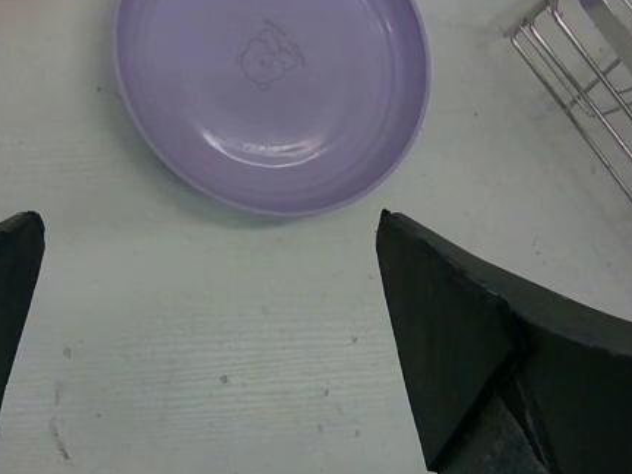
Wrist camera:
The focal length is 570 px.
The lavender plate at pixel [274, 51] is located 9.1 in from the end effector's fingertips.
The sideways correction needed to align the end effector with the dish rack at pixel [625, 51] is 8.6 in right.
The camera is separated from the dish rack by 11.9 in.
